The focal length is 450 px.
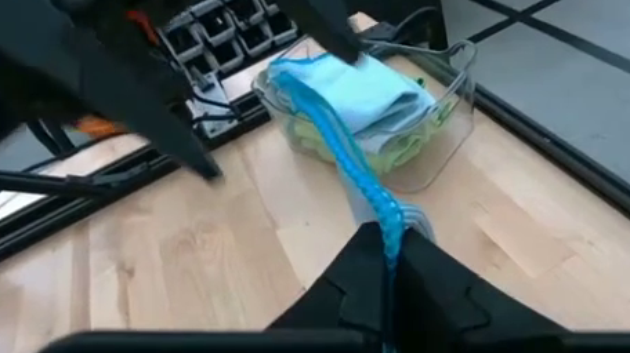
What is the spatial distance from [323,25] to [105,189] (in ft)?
2.047

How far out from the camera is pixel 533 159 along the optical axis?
48.7cm

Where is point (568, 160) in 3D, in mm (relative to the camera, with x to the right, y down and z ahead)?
(267, -17, 455)

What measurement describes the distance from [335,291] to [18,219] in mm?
764

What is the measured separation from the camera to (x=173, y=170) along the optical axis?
0.687 m

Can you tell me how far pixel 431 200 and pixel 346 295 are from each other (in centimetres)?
44.4

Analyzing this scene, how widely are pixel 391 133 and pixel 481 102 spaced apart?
0.169m

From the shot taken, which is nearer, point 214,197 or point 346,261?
point 346,261

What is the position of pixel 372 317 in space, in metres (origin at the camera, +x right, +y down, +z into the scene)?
(0.008, 0.020, 0.062)

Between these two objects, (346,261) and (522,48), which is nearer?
(346,261)

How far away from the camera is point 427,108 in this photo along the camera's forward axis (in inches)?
19.09

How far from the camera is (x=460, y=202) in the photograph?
481 mm

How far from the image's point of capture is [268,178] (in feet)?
1.995

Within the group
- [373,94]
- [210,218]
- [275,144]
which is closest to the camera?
[373,94]

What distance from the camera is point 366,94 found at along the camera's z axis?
496mm

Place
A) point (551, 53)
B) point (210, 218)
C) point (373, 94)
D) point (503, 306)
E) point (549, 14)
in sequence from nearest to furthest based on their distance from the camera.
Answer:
point (503, 306)
point (373, 94)
point (210, 218)
point (551, 53)
point (549, 14)

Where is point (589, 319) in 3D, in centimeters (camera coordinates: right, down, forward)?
(22.7, 11.8, 35.9)

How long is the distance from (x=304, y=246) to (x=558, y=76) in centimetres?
172.1

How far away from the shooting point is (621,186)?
41.2 centimetres

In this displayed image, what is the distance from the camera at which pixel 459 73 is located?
0.596 m

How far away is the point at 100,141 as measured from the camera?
80.5 cm

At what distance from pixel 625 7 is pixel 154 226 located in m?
2.312
